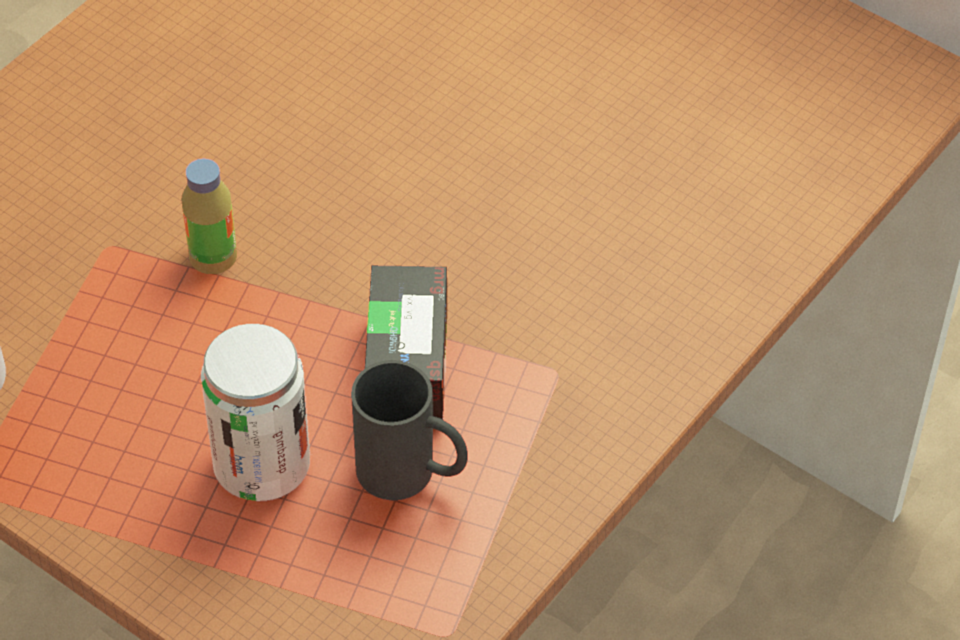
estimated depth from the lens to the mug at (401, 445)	201 cm
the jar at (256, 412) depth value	197 cm
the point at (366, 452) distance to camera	203 cm
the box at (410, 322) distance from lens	210 cm
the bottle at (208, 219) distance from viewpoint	217 cm
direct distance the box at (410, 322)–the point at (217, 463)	21 cm
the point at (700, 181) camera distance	230 cm
